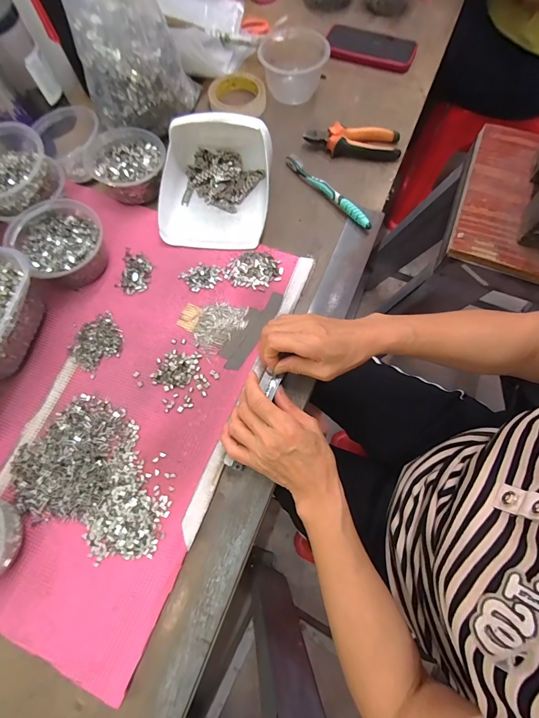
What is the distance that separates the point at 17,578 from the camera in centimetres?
33.5

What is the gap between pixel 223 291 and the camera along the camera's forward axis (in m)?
0.444

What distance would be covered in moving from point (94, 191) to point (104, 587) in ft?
1.765

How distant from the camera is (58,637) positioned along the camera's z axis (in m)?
0.320

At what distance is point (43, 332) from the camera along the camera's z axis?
1.403ft

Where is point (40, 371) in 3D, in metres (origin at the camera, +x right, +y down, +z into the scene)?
(-0.293, 0.016, 0.415)

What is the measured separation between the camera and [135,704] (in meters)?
0.310

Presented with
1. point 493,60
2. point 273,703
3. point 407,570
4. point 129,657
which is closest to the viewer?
point 129,657

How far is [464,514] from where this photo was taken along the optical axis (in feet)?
0.981

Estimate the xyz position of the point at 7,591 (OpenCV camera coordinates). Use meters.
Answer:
(-0.267, 0.237, 0.330)

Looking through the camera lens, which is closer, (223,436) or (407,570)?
(223,436)

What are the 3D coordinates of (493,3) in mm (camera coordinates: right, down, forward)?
(550, -872, 795)

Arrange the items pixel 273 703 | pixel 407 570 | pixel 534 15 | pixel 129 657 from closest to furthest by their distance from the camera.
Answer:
pixel 129 657 < pixel 407 570 < pixel 273 703 < pixel 534 15

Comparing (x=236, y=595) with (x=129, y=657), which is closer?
(x=129, y=657)

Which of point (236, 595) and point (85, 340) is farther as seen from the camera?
point (236, 595)

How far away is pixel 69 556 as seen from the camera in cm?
34.3

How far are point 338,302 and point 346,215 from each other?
0.486 feet

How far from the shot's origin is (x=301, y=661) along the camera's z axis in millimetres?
636

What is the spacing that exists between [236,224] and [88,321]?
9.74 inches

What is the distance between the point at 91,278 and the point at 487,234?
60.0cm

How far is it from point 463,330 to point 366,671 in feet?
1.122

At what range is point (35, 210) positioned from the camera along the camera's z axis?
0.429 m

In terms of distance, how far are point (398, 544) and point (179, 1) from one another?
96.4cm
